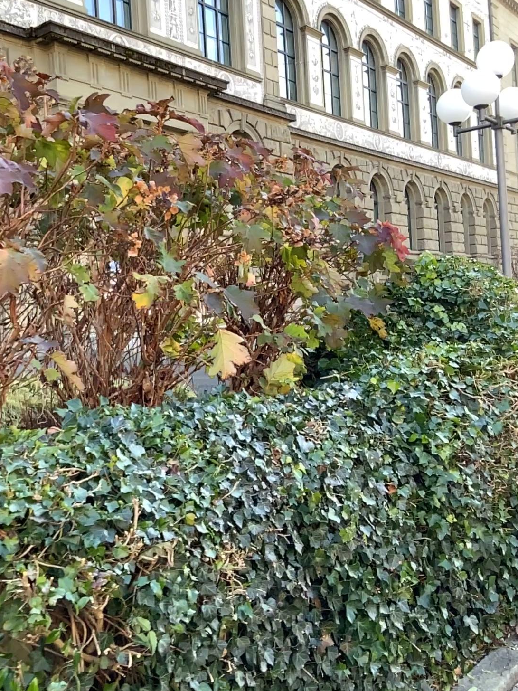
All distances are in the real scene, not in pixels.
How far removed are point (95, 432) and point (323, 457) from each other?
0.91 m

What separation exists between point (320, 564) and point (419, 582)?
27.8 inches

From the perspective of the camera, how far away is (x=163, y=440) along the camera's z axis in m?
2.41

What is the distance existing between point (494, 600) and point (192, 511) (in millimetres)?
2173

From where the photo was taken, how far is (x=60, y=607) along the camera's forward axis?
1732mm

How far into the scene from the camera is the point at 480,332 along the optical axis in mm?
4317

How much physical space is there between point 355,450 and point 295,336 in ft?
2.26

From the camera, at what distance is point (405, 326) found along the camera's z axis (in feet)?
14.3

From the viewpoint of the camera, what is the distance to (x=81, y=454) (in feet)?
6.98

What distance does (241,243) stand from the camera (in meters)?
3.21

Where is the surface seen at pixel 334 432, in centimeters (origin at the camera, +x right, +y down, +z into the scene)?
(30, 34, 301)

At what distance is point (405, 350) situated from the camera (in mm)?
3896

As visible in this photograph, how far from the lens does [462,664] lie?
135 inches

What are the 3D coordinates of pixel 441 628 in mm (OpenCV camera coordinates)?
(755, 1170, 3238)

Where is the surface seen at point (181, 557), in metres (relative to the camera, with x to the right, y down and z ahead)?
(-0.21, 0.56, 2.05)

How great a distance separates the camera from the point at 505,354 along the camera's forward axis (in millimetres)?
4210
